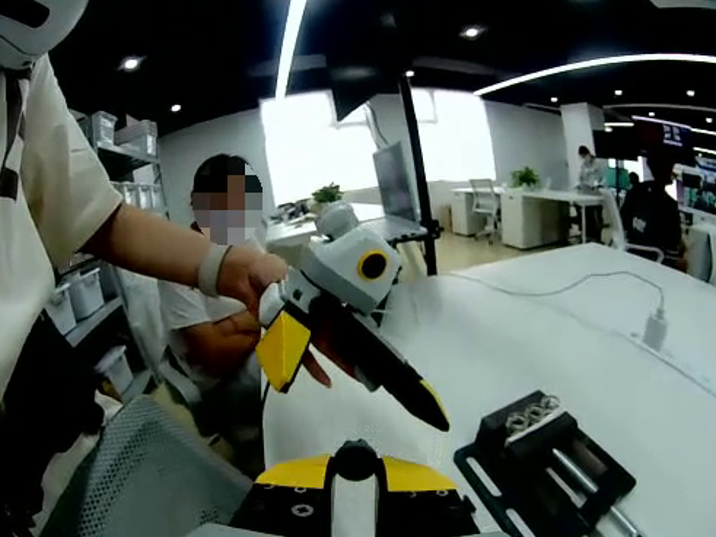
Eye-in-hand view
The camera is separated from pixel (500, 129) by four hundred sixty-seven centimetres.
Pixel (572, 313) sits forty-nine centimetres from the camera.
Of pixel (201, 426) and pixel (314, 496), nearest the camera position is pixel (314, 496).
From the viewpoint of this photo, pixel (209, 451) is twenty-one centimetres away.
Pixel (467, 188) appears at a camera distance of four hundred seventy-one centimetres.
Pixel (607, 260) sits seventy-four centimetres from the camera.
